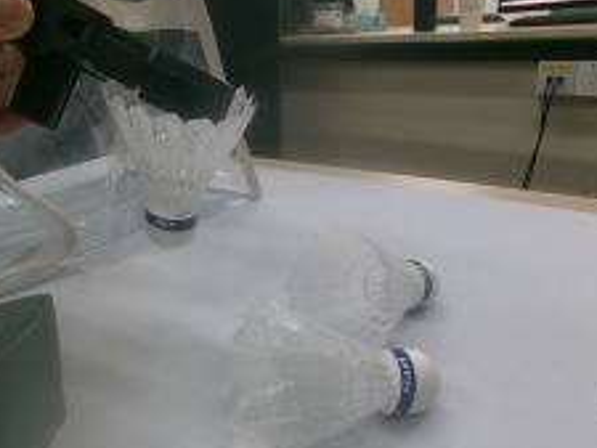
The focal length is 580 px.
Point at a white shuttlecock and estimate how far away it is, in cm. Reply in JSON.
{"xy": [317, 380], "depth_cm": 19.0}
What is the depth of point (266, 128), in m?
1.45
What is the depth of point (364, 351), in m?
0.22
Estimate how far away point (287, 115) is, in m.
1.88
